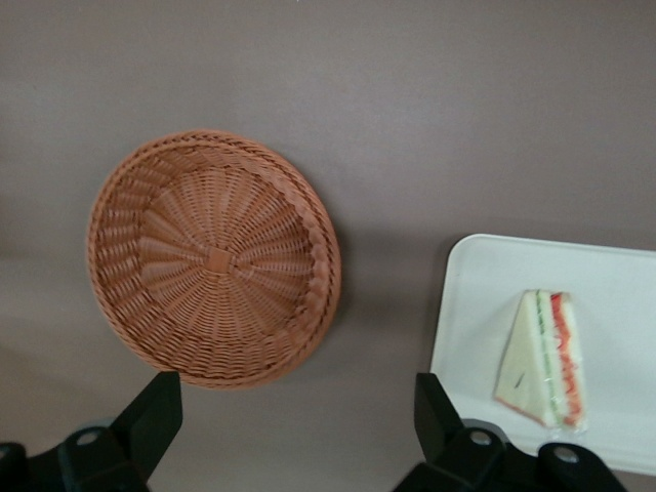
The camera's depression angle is 77 degrees.
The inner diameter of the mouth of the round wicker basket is 27.4 cm.
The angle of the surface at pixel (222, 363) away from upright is 32 degrees.
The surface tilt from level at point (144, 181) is 60 degrees.
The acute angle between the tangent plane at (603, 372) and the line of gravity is 90 degrees.
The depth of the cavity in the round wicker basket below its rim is 4.5 cm.
